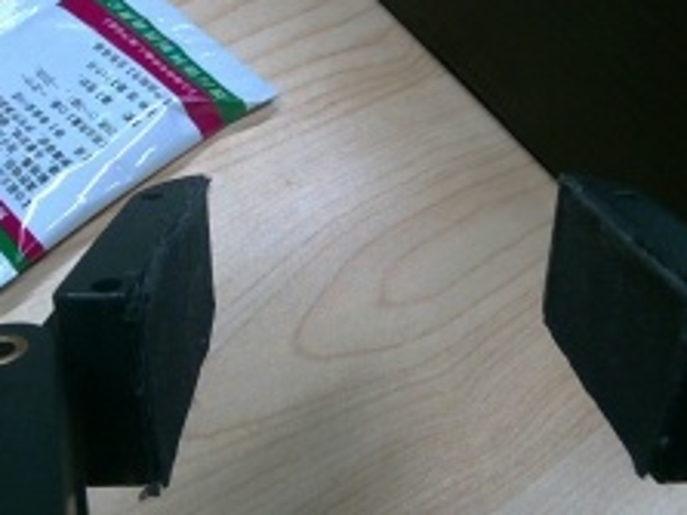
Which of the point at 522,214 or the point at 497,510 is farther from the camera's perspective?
the point at 522,214

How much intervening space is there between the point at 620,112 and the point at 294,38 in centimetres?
8.6

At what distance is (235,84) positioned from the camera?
0.534ft

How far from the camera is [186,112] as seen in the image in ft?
0.504

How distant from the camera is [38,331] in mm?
73

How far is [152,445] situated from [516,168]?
0.118 metres

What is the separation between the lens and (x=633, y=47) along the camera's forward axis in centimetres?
12.7

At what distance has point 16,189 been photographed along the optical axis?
0.140 meters

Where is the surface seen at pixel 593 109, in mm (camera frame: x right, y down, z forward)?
(54, -32, 143)

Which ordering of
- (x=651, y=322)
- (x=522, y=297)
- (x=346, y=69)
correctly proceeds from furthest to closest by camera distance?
(x=346, y=69), (x=522, y=297), (x=651, y=322)

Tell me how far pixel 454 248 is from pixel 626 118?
45 mm

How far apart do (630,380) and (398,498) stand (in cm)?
5.6

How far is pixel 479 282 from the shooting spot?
5.86 inches

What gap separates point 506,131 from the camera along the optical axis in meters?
0.170

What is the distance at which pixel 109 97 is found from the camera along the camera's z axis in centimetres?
15.1

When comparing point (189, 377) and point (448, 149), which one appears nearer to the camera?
point (189, 377)

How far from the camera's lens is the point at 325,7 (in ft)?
0.606

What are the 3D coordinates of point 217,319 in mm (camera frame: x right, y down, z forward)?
(-26, 13, 138)

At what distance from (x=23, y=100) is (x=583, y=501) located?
0.487ft

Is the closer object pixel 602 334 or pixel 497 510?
pixel 602 334

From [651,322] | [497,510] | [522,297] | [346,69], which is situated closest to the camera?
[651,322]

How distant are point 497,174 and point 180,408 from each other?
4.09 inches

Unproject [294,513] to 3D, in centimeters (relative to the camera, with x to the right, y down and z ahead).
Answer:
(-0.9, 4.7, 12.3)
